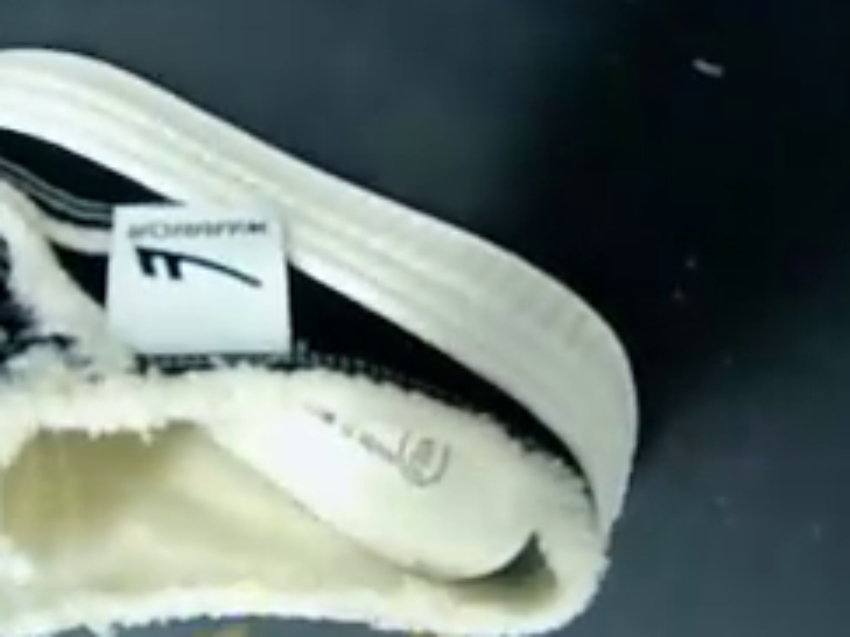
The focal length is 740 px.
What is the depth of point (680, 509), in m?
0.166
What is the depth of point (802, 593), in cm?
15.7
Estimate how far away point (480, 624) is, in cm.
15.0
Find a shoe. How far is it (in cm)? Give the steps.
Pixel: (264, 477)
Endpoints: (217, 119), (220, 612)
Size in the image = √((220 - 217)² + (612 - 119)²) = 493 px
Actual size ≈ 11.9 cm
Depth = focal length × actual size / size in the image = 740 × 11.9 / 493 = 17.9 cm
